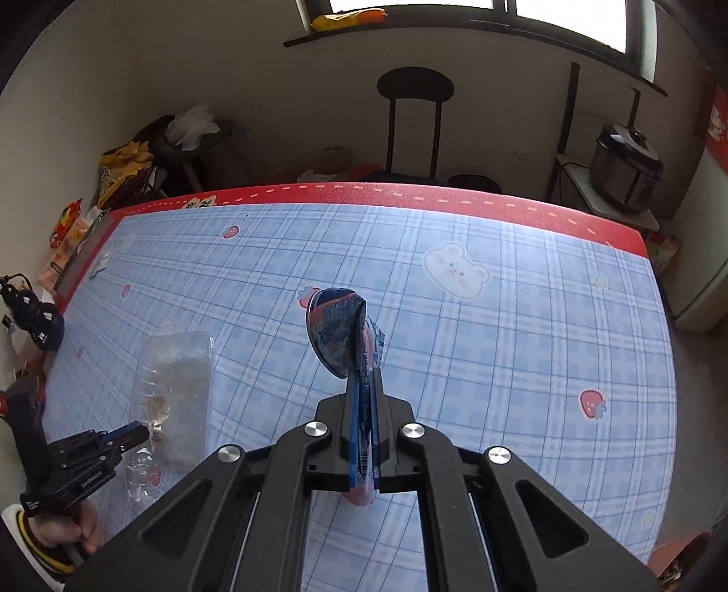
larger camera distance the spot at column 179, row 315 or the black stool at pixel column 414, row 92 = black stool at pixel column 414, row 92
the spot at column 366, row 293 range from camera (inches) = 10
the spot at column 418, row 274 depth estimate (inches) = 10
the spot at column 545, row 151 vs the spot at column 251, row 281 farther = spot at column 545, row 151
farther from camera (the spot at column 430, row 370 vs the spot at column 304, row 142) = spot at column 304, row 142
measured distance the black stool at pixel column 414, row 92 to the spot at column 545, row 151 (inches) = 26
